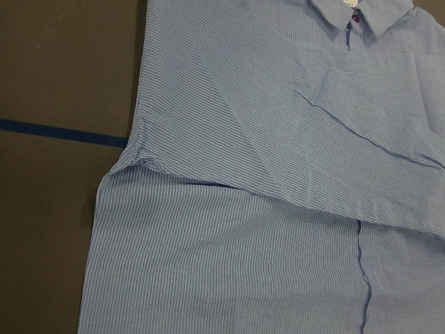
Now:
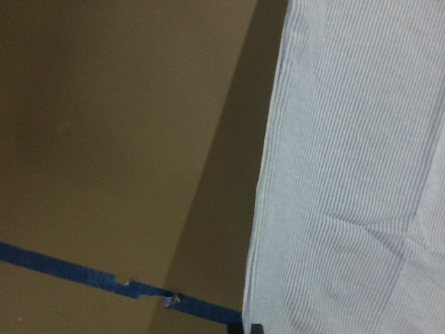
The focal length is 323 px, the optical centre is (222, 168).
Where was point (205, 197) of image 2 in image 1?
out of view
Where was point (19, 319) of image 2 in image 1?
out of view
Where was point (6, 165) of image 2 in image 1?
out of view
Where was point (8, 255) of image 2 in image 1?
out of view
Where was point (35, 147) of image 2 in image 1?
out of view
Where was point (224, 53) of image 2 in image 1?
out of view
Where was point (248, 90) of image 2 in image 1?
out of view
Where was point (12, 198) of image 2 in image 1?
out of view
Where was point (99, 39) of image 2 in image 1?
out of view
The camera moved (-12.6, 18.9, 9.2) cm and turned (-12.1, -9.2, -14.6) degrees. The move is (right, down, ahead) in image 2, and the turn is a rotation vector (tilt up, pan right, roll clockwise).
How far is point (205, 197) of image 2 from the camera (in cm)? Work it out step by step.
Same point in image 1: out of view, so can't triangulate
Depth ≈ 19.2 cm
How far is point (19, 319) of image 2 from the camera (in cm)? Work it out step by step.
Same point in image 1: out of view, so can't triangulate
Depth ≈ 17.3 cm
